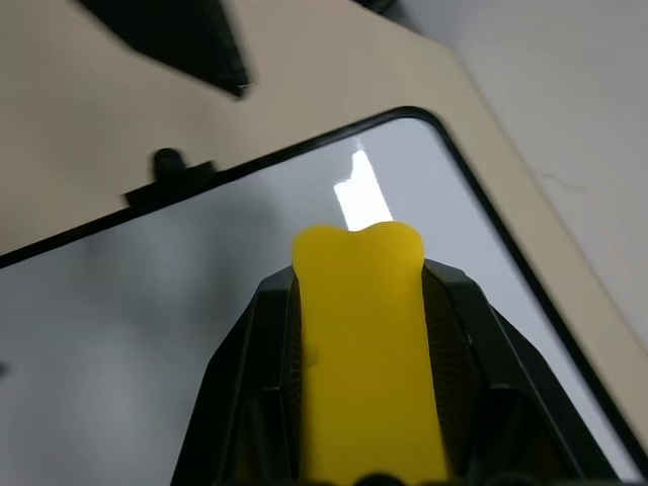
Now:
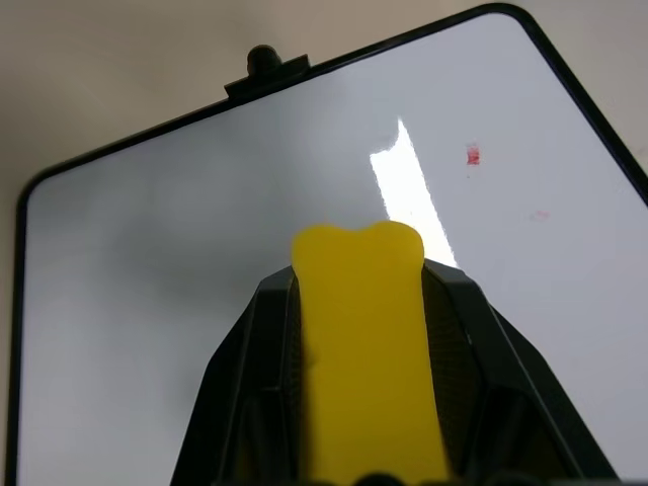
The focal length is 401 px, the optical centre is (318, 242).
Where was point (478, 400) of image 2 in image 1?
on the gripper
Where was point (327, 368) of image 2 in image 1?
moved
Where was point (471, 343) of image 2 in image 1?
on the gripper
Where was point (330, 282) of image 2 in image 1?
moved
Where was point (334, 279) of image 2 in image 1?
moved
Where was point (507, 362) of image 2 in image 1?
on the gripper
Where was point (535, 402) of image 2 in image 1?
on the gripper
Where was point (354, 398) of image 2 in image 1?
moved
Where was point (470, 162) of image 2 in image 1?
hidden
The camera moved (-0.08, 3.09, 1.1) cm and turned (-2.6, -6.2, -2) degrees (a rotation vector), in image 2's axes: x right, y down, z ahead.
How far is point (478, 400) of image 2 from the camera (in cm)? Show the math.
In image 1: it moves with the camera, so can't triangulate
Estimated depth: about 6.3 cm
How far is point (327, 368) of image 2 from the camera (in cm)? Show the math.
In image 1: it moved, so can't triangulate
Estimated depth: about 8.2 cm
